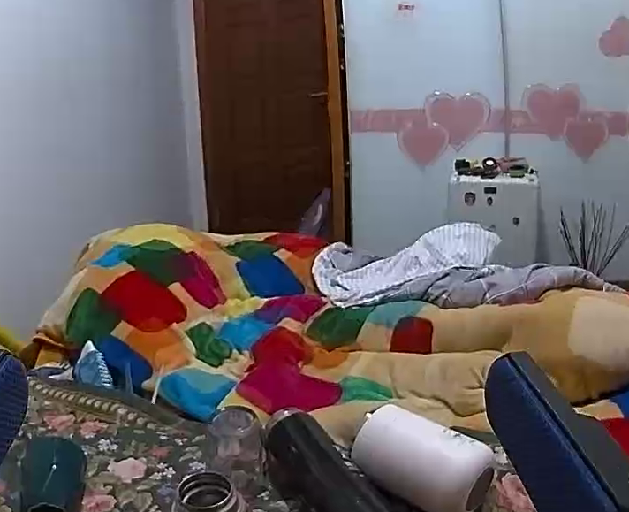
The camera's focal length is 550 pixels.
- estimated depth of the spot at [163, 42] (meters): 2.83
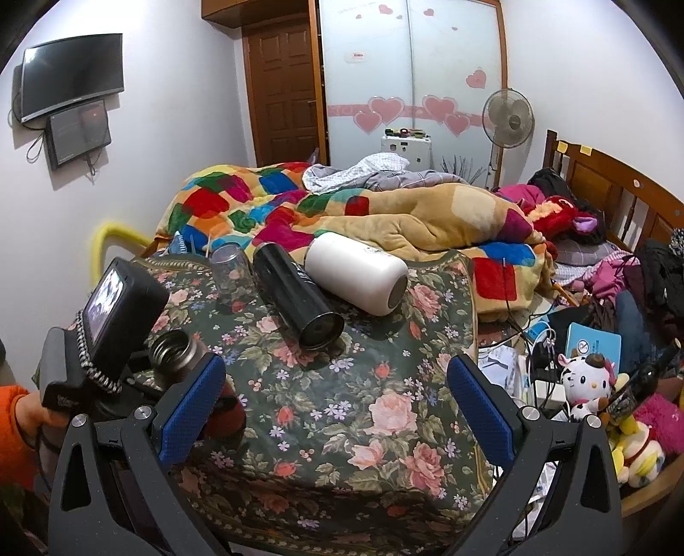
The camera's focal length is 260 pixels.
- estimated depth of the spot at [262, 328] (meters): 0.37
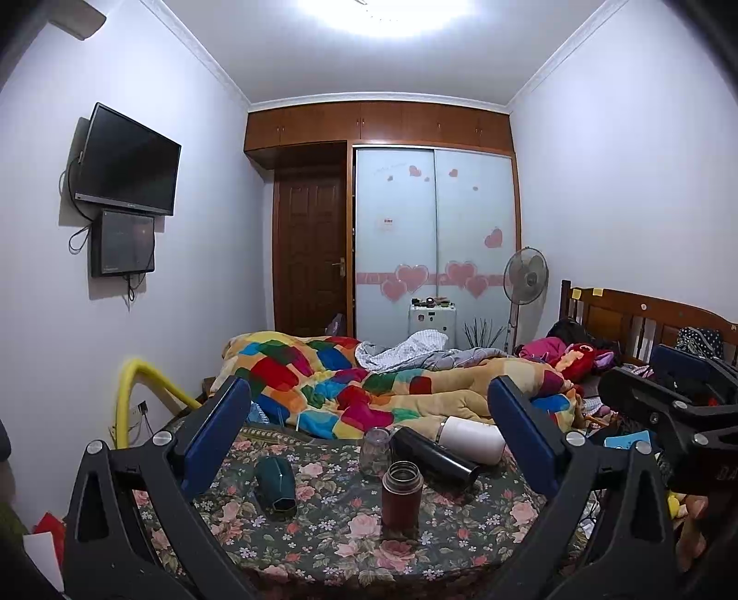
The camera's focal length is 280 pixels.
- estimated depth of the spot at [200, 160] (meters): 1.61
